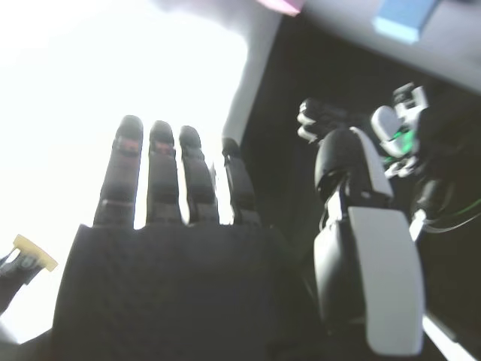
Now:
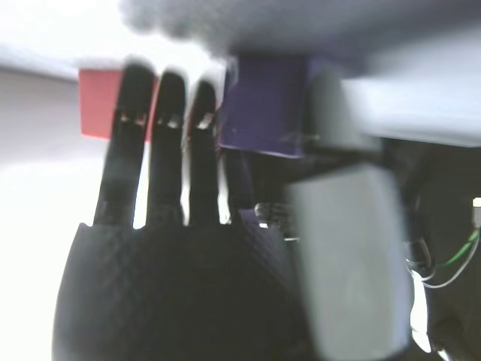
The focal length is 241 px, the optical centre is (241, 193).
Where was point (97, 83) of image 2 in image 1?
out of view
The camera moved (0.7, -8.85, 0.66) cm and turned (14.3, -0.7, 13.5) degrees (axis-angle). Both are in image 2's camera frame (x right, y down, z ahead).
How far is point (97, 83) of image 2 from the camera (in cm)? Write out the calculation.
In image 1: out of view, so can't triangulate
Depth ≈ 20.2 cm
